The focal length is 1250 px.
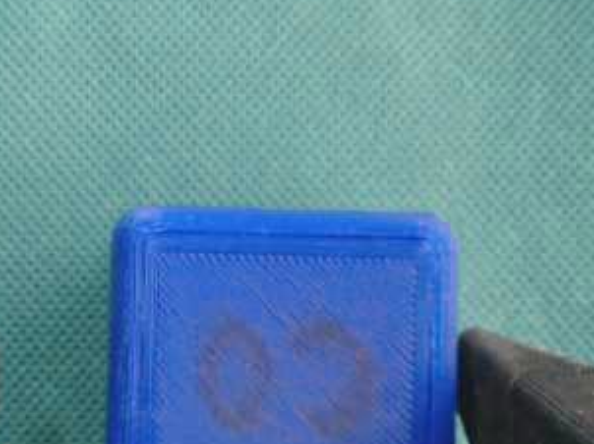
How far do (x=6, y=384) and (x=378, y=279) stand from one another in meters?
0.060

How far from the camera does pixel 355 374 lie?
14.4cm

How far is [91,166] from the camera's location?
17.9 cm

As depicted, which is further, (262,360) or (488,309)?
(488,309)

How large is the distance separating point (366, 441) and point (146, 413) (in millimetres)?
25

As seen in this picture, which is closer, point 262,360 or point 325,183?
point 262,360

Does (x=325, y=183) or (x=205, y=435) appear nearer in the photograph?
(x=205, y=435)

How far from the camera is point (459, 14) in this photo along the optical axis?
0.188 meters

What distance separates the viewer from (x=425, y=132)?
7.29 inches

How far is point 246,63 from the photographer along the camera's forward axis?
0.183 meters

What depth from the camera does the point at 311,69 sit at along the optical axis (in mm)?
184

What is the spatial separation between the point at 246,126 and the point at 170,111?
0.44 inches

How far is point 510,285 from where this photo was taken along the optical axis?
184 millimetres

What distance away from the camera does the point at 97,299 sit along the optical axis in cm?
17.7

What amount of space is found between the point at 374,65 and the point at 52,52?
0.047m

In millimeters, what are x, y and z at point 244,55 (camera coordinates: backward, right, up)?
(-183, -8, 24)

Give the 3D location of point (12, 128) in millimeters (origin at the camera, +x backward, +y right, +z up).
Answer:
(-179, -41, 13)

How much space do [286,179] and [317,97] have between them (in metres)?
0.013

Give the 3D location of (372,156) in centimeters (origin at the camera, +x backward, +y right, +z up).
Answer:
(-18.4, 1.1, 0.9)

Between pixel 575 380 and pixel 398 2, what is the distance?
73mm

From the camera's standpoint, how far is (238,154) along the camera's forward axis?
7.15 inches
